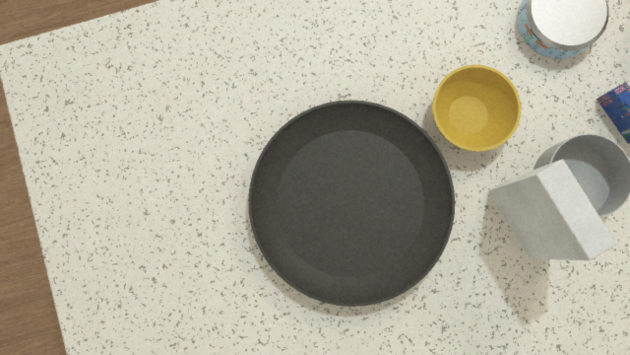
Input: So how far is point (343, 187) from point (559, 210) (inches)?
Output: Approx. 8.5 inches.
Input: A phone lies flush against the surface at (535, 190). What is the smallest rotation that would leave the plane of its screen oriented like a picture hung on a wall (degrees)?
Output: Approx. 0°.
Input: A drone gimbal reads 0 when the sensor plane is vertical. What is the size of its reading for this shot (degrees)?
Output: Approx. 83°.
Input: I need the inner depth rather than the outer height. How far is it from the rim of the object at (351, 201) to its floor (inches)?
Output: Approx. 0.8 inches.
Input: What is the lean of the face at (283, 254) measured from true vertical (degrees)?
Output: Approx. 58°.
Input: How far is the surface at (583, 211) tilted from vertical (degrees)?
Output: Approx. 90°.
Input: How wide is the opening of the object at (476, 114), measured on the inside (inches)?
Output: Approx. 3.2 inches.
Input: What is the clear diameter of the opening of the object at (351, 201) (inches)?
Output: Approx. 7.9 inches.
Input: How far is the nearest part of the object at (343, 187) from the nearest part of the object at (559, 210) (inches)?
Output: Approx. 1.6 inches.
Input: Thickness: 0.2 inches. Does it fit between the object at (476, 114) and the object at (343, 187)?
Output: Yes.
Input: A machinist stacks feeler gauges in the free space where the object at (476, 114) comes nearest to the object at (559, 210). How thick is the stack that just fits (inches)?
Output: Approx. 1.4 inches.
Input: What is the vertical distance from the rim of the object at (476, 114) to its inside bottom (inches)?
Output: Approx. 1.3 inches.
